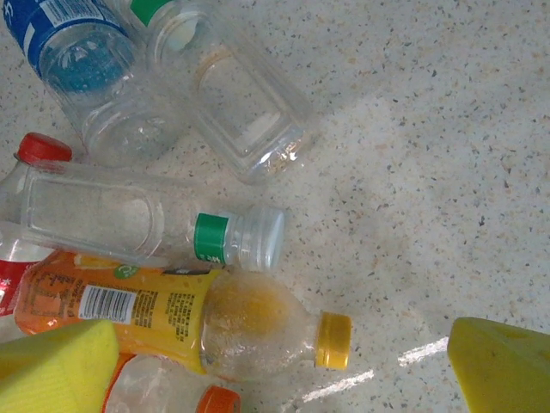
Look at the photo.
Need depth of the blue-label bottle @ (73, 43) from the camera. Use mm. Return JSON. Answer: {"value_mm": 199}
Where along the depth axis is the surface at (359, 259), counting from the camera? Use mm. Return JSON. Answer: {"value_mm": 223}
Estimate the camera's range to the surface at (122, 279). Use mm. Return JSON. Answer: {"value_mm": 204}
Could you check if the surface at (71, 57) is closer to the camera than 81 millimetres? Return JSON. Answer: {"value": false}
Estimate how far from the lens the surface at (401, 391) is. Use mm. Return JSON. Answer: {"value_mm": 218}
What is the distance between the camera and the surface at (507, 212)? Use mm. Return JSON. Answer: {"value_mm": 205}
